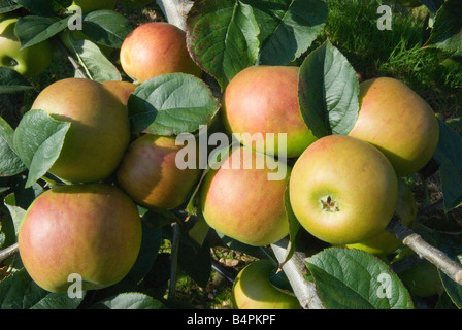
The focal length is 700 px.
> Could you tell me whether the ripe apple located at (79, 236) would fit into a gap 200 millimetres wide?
Yep
